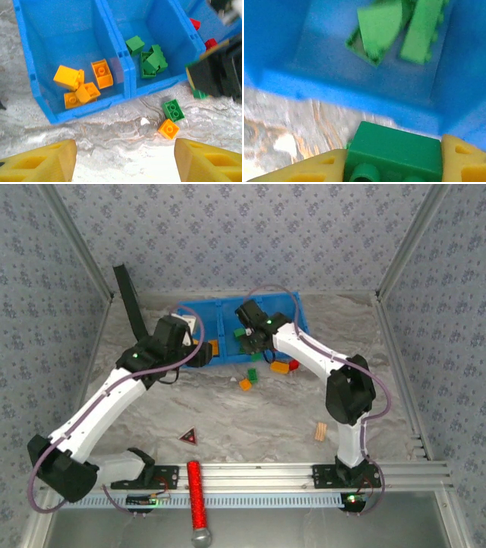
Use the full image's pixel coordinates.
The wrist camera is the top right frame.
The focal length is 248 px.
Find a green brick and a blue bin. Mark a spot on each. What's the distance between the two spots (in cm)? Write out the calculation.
Green brick: at (394, 154), depth: about 7.7 cm
Blue bin: at (485, 5), depth: about 15.1 cm
Difference across the image: about 8.7 cm
Depth difference = 15.1 - 7.7 = 7.4 cm
Total distance = sqrt(difference across the image^2 + depth difference^2) = sqrt(8.7^2 + 7.4^2) = 11.4 cm
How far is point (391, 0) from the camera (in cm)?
20.7
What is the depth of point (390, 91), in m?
0.221
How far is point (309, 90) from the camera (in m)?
0.166
